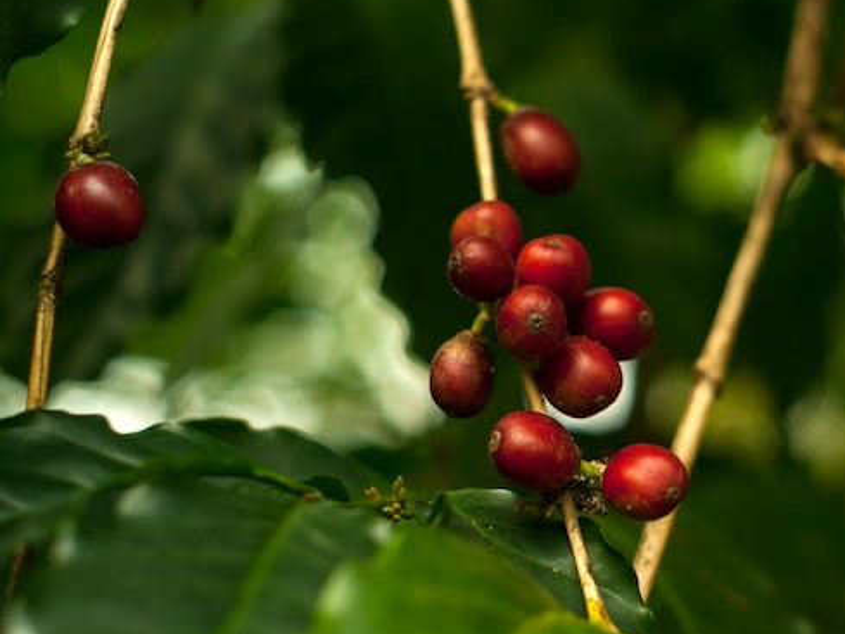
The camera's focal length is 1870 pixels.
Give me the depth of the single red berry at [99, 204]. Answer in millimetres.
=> 310 mm
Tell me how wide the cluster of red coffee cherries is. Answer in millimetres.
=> 38 mm
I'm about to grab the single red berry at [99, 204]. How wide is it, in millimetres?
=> 14 mm
